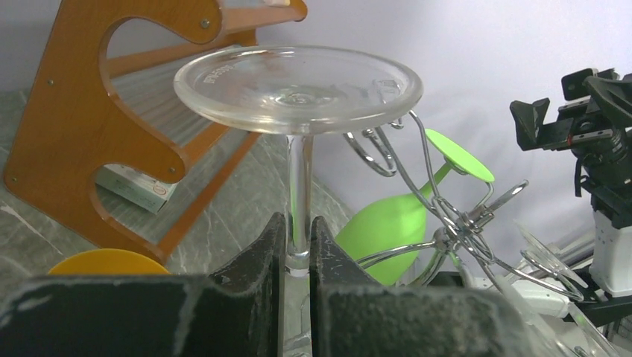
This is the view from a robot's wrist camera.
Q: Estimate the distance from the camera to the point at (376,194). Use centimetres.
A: 92.2 centimeters.
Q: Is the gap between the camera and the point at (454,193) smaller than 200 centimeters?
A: Yes.
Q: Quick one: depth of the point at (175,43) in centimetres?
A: 48.8 centimeters.
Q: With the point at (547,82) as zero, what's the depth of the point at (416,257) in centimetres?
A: -41.0 centimeters.
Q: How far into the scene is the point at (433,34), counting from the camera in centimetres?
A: 75.3 centimeters.
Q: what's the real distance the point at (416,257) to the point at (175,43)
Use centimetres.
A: 45.7 centimeters.
